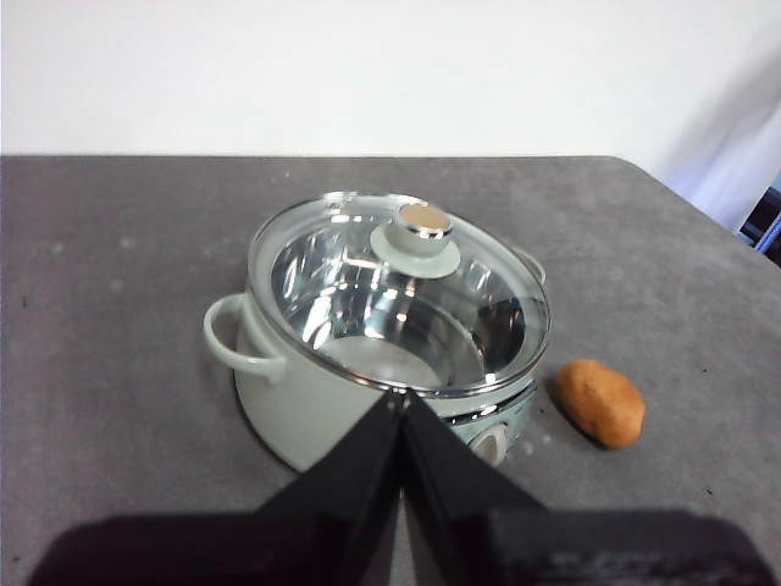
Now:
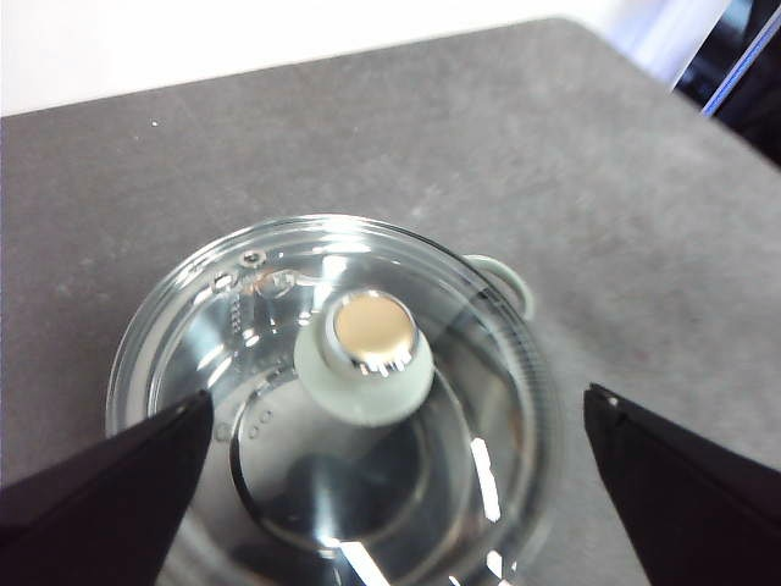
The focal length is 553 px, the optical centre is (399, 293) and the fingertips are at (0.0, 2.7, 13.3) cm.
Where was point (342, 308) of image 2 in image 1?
[406, 206]
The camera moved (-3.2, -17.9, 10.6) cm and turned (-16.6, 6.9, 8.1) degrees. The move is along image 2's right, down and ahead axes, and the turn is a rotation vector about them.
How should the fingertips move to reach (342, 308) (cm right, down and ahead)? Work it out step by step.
Same point in image 1: (406, 206)
Lens distortion: small
Without the rotation = (406, 206) rotated by (16.6, -6.9, -8.1) degrees = (311, 33)
Disparity in y = 33 - 308 = -275 px
Pixels from centre = 33 - 293 = -260 px
Depth = (focal length * move down - pixels from centre * move ahead) / disparity = (553 * (-17.9) - (-260) * 10.6) / (-275) = (-9898.7 - (-2756)) / (-275) = -7142.7 / (-275) = 26.0 cm
Right of the camera = (x - centre x) * depth / focal length = (342 - 399) * 26.0 / 553 = -2.7 cm
Down from the camera = (y - centre y) * depth / focal length = (308 - 293) * 26.0 / 553 = 0.7 cm
From the fingertips = (right, down, depth) - fingertips = (-2.7, 0.7, 26.0) - (0.0, 2.7, 13.3) = (-2.7, -2.0, 12.7) cm
Would the fingertips close on that exact spot? no
